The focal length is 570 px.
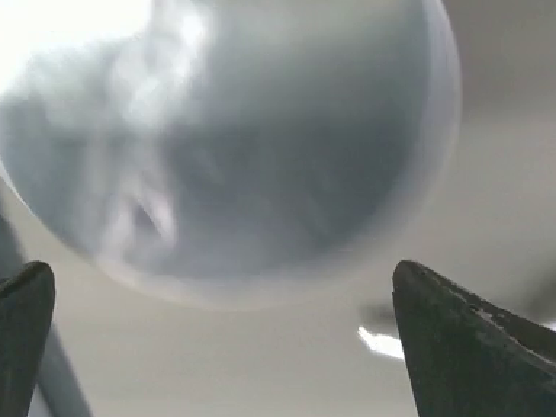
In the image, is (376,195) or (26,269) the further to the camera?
(26,269)

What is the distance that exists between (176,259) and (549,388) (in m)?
0.069

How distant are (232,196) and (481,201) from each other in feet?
0.490

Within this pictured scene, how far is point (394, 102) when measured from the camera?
9.7 centimetres

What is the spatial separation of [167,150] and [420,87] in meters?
0.045

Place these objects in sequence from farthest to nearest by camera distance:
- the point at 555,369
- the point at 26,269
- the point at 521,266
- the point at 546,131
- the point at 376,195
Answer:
the point at 521,266, the point at 546,131, the point at 26,269, the point at 376,195, the point at 555,369

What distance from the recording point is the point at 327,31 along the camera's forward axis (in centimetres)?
9.1

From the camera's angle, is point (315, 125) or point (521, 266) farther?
point (521, 266)

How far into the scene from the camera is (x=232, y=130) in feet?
0.330

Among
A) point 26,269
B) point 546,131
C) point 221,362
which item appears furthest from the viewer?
point 221,362

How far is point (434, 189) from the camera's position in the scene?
8.90 inches

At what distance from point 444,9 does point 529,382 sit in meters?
0.136

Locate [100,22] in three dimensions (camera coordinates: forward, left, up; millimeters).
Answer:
(90, 29, 30)

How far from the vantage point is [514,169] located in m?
0.220

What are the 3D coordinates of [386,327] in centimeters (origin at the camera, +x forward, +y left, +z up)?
(26.1, -4.8, -5.3)

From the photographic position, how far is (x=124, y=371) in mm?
295

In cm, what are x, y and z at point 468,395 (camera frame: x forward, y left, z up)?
(10.9, -3.5, -3.5)

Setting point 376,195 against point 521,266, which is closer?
point 376,195

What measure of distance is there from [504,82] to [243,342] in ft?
0.537

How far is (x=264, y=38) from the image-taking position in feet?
0.302

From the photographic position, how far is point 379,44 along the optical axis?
92 mm

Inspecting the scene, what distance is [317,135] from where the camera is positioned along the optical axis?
10.1 centimetres
